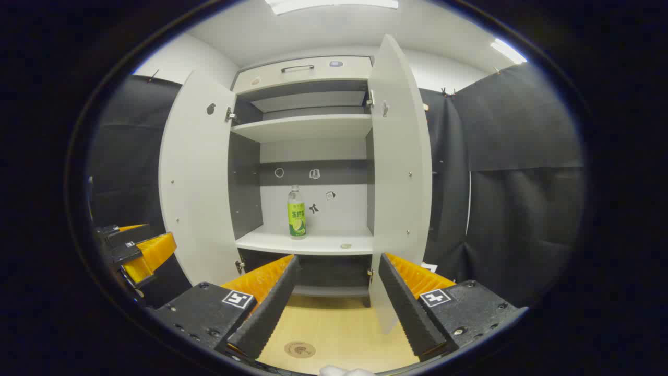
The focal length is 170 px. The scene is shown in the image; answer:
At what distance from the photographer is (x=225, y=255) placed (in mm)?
165

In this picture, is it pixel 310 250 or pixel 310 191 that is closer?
pixel 310 250

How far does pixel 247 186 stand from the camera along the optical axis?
0.799 feet

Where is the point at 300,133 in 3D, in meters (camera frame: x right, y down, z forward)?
(-0.053, -0.106, 0.249)

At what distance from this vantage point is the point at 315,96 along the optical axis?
0.791ft

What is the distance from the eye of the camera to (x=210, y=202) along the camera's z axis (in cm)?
15.2

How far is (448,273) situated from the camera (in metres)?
0.40

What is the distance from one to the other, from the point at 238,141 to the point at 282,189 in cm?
12.6

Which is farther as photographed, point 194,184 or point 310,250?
point 310,250

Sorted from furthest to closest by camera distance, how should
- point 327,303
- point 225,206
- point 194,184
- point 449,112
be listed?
1. point 449,112
2. point 327,303
3. point 225,206
4. point 194,184

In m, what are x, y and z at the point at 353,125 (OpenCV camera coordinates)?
(0.028, -0.107, 0.220)

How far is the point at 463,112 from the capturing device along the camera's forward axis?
1.039ft

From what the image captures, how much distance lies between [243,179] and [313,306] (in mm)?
278

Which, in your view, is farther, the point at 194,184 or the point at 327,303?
the point at 327,303

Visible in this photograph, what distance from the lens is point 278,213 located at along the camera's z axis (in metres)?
0.30

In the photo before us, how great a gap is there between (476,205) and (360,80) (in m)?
0.46

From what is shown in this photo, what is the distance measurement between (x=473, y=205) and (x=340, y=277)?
42.1 centimetres

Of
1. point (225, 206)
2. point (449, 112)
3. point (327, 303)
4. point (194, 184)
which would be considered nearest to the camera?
point (194, 184)

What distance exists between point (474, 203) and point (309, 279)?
473mm

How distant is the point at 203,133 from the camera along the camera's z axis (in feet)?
0.42

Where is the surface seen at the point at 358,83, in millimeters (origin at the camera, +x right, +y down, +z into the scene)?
(36, -178, 192)

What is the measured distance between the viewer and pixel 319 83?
191mm

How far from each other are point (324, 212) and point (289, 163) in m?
0.12
